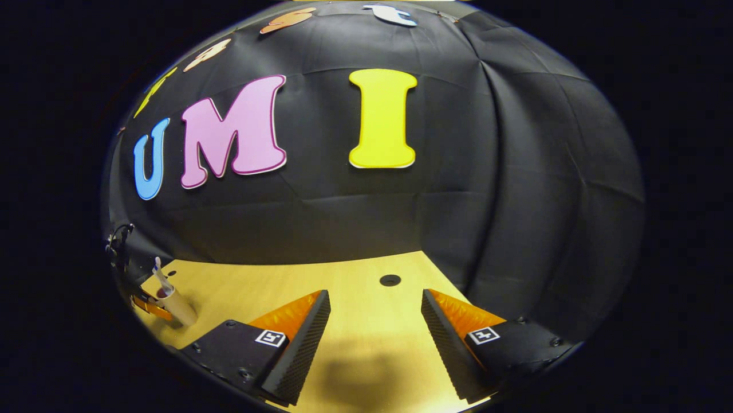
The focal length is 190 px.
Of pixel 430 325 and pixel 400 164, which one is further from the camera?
pixel 400 164

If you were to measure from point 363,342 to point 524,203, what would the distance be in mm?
535

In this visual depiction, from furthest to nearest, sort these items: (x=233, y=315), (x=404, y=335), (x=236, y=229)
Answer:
(x=236, y=229)
(x=233, y=315)
(x=404, y=335)

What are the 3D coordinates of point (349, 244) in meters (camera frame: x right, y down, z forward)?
(-0.053, 0.105, 0.527)

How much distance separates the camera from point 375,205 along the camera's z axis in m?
0.489

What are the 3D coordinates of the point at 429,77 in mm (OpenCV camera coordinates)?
(170, -423, 356)

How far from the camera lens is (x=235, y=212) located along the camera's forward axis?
1.408 ft

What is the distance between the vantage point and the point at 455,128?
0.420 meters

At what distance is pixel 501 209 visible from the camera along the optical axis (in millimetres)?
432

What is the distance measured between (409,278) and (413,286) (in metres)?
0.037

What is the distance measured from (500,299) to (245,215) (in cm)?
85.1

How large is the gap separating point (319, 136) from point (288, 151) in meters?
0.087

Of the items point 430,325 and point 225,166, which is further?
point 225,166

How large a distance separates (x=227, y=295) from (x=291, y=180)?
1.271 feet

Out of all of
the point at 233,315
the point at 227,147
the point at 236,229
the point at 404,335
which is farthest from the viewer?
the point at 236,229

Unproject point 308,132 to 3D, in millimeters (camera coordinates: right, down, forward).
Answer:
(-141, -217, 392)

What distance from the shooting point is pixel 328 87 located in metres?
0.350

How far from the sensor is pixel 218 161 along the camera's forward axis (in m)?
0.355

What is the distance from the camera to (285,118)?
0.365 m

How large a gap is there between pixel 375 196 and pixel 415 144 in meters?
0.187

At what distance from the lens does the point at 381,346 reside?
0.221m

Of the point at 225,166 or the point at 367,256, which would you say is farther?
the point at 367,256

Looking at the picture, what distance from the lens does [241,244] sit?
0.478m
